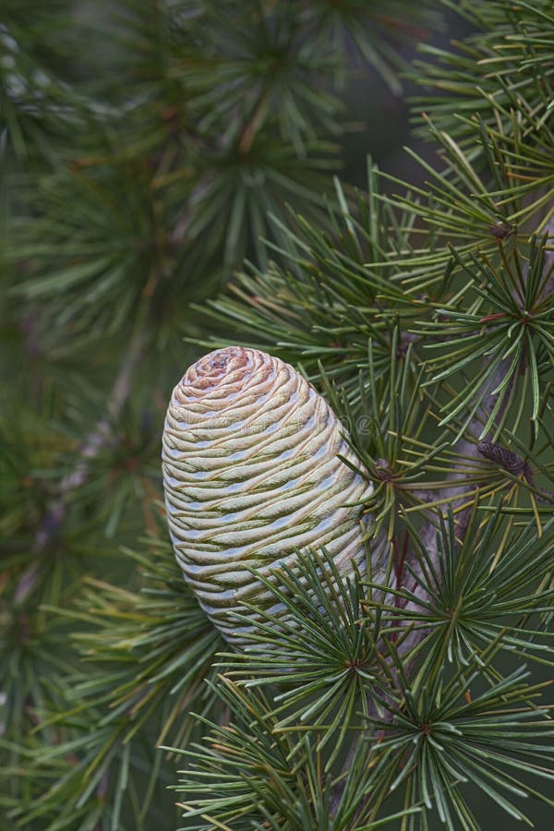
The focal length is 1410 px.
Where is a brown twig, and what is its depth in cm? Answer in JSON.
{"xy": [84, 462], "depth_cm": 54.6}
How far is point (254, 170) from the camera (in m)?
0.55
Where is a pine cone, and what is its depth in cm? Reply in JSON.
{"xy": [254, 479], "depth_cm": 36.0}
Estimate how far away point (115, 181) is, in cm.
56.6
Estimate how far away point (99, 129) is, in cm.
56.0
